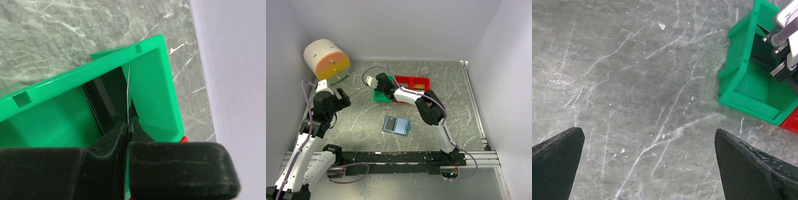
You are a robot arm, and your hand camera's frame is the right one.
I'd like to know which is nearer the camera: point <638, 152> or the green bin at <751, 79>.
Answer:
point <638, 152>
Range to point <631, 81> in metres?
Answer:
roughly 0.382 m
What depth would a depth sensor at the camera report for point <558, 97> in metres?
Answer:
roughly 0.341 m
